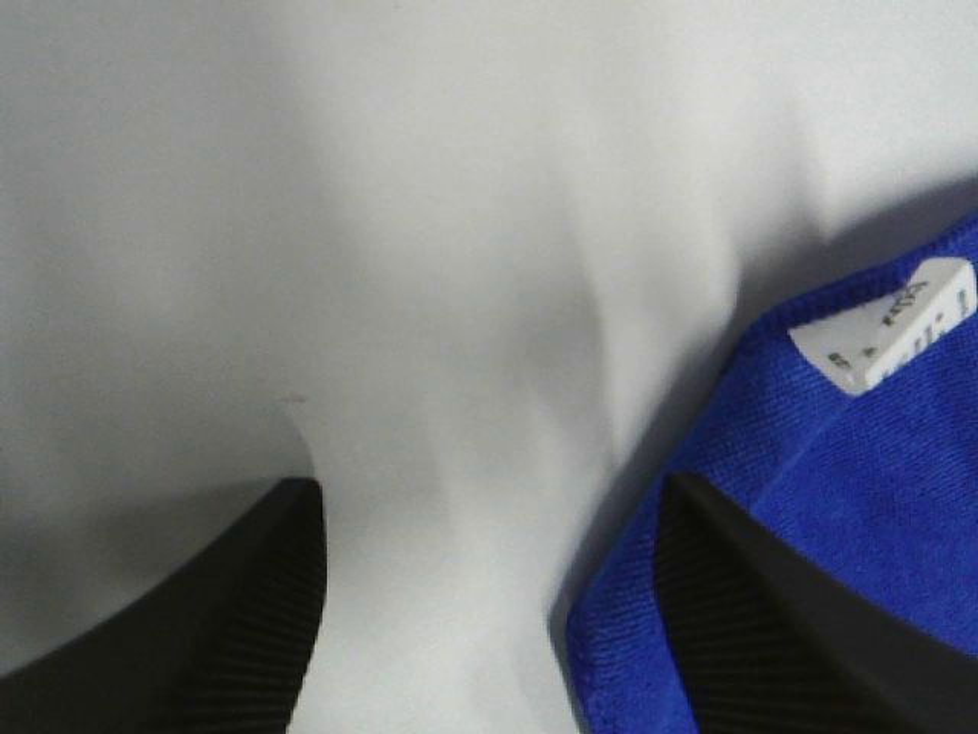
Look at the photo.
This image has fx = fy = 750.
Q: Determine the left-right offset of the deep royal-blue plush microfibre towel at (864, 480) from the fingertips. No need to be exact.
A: 88 mm to the right
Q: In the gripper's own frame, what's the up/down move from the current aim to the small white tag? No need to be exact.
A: 25 mm up
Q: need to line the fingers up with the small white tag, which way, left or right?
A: right
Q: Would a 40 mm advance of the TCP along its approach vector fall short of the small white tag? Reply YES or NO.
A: NO
